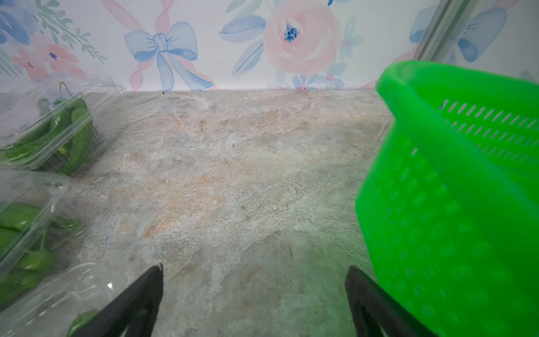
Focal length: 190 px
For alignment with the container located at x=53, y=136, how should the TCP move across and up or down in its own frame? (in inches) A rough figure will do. It's 9 in to the left and 1 in up.
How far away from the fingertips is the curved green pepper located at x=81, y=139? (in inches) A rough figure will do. That's about 11 in.
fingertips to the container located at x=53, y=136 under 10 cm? nope
